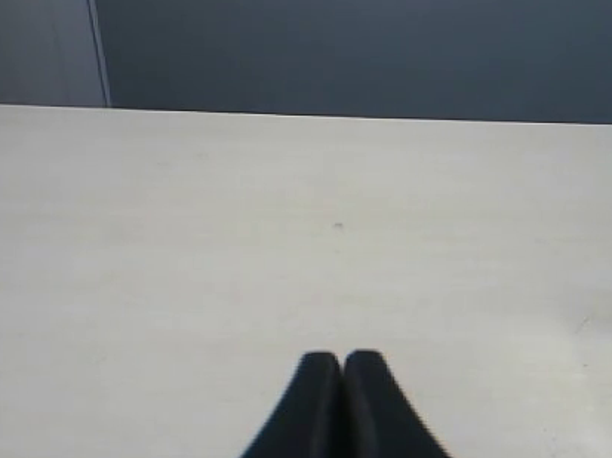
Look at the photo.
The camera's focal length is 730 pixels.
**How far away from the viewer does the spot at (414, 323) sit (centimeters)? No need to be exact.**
I'd say 45 centimeters.

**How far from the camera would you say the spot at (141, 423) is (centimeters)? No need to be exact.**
The camera is 38 centimeters from the spot at (141, 423).

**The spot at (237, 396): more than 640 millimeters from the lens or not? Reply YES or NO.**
NO

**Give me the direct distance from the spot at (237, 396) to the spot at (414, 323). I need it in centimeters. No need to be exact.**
Close to 12 centimeters.

